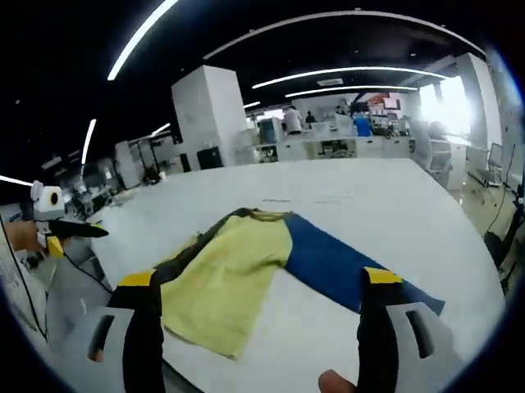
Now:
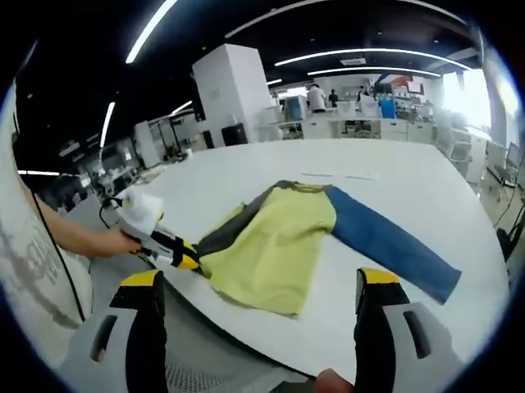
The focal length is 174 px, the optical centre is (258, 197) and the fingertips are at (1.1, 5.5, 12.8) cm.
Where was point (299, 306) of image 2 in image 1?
[239, 347]
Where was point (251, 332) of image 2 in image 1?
[191, 368]
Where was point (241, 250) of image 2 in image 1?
[186, 283]
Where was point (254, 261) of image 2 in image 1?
[198, 295]
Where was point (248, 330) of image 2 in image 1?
[189, 366]
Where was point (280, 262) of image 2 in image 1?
[224, 298]
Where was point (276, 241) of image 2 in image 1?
[223, 274]
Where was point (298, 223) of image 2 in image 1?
[248, 256]
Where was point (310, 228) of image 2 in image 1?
[261, 261]
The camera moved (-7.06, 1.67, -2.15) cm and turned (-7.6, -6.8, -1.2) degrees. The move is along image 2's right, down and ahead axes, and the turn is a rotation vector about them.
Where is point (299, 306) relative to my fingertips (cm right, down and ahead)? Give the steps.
In image 1: (239, 347)
Lens distortion: too large to triangulate
Estimated depth ≈ 22.4 cm
Right of the camera ≈ 6.2 cm
Down from the camera ≈ 16.9 cm
From the fingertips = (right, down, depth) - fingertips = (6.2, 16.9, 22.4) - (1.1, 5.5, 12.8) = (5.1, 11.4, 9.6) cm
Would closing now pinch that exact spot? no
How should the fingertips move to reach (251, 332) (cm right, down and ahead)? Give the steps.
In image 1: (191, 368)
Lens distortion: too large to triangulate
Estimated depth ≈ 20.3 cm
Right of the camera ≈ -1.1 cm
Down from the camera ≈ 20.3 cm
From the fingertips = (right, down, depth) - fingertips = (-1.1, 20.3, 20.3) - (1.1, 5.5, 12.8) = (-2.2, 14.8, 7.5) cm
Would closing now pinch that exact spot? no
